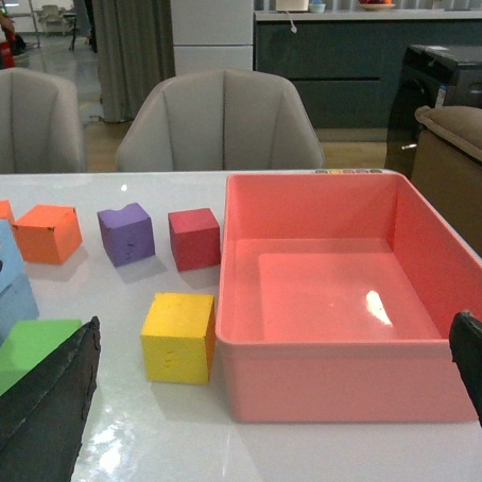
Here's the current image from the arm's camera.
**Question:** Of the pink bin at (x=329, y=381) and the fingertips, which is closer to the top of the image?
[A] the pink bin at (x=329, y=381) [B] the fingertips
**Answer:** B

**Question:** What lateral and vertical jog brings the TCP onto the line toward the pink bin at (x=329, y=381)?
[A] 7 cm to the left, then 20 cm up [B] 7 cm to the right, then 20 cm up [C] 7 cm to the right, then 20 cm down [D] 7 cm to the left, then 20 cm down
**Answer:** C

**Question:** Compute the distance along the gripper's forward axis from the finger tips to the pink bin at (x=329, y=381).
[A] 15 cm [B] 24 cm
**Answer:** A

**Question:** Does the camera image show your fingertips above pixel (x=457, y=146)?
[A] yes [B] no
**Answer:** B

